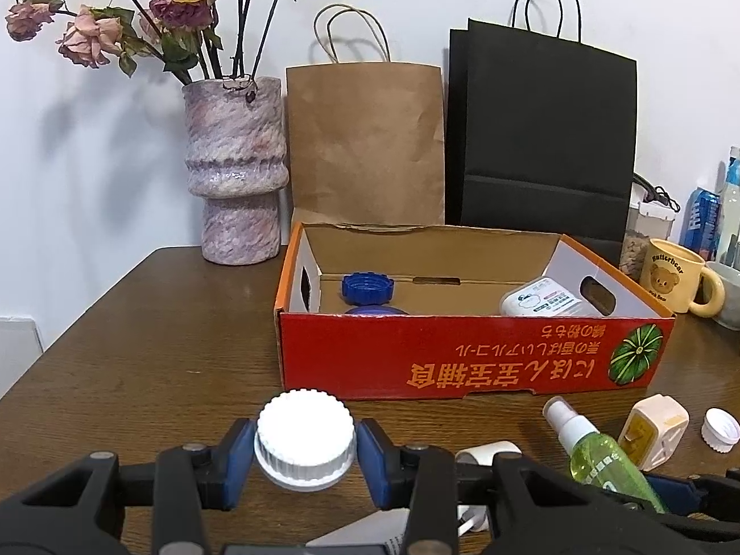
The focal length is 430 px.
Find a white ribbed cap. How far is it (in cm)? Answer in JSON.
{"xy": [304, 431], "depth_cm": 15.0}
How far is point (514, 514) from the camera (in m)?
0.069
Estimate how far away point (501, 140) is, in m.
0.443
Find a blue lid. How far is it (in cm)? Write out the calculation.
Location: (361, 290)
Endpoints: (341, 288), (393, 288)
Size in pixels = 393 − 341 = 52 px
True size ≈ 5.3 cm
Depth = focal length × true size / size in pixels = 430 × 5.3 / 52 = 43.8 cm
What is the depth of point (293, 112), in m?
0.520
